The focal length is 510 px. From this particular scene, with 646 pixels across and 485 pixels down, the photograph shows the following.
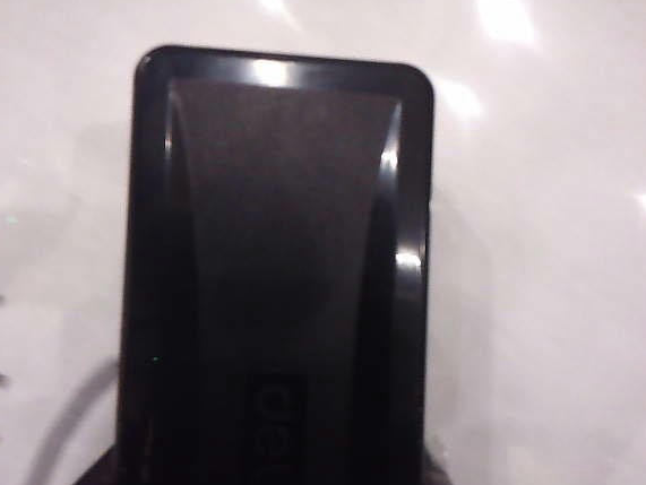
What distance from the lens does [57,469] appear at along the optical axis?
0.14 m

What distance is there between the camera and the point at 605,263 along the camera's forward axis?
0.12m

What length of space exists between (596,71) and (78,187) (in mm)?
134

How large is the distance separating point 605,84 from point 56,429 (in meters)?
0.17

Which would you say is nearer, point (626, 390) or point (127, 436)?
point (127, 436)

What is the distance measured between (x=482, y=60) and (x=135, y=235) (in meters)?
0.09

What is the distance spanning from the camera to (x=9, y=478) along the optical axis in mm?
147

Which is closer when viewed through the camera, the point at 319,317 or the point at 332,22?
the point at 319,317

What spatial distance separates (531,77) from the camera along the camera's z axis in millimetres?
123

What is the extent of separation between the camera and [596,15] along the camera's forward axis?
4.74 inches

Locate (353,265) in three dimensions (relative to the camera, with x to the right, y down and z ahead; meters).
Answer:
(0.004, 0.003, 0.073)

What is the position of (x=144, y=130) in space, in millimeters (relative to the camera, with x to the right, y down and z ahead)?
(-25, -16, 72)

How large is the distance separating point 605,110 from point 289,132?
0.287 feet

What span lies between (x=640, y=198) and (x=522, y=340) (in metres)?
0.04

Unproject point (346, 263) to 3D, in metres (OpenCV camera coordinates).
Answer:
(0.003, 0.003, 0.073)

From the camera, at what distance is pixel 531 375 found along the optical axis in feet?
0.41

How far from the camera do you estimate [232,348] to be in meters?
0.07

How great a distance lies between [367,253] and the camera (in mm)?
74

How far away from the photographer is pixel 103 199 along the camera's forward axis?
0.459 ft

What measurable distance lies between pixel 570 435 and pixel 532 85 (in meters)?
0.08

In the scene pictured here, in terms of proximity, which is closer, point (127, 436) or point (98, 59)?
point (127, 436)
